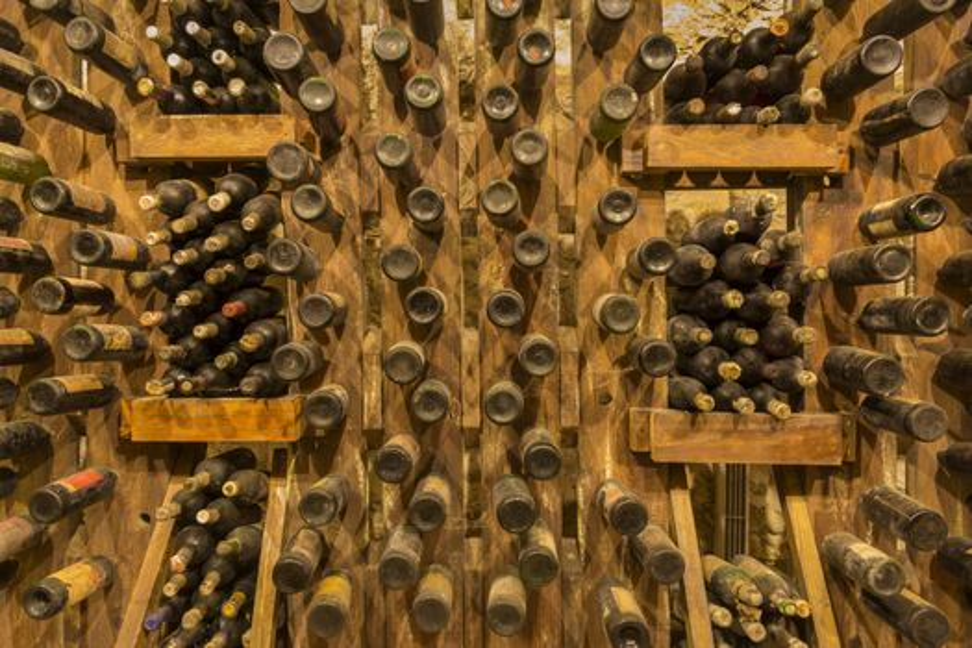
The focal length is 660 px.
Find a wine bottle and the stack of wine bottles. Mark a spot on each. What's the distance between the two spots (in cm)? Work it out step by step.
Wine bottle: pixel (67, 587), depth ≈ 121.1 cm
Stack of wine bottles: pixel (739, 313), depth ≈ 122.8 cm
Gap across the image ≈ 134.7 cm
Depth gap = 122.8 − 121.1 = 1.7 cm
Distance = √(gap across the image² + depth gap²) = √(134.7² + 1.7²) = 134.7 cm
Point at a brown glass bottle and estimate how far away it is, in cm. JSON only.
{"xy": [71, 493], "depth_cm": 122.9}
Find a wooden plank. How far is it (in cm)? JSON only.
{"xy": [737, 437], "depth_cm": 122.1}
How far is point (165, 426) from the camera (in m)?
1.27
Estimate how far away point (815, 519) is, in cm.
130.5
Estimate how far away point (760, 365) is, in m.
1.22
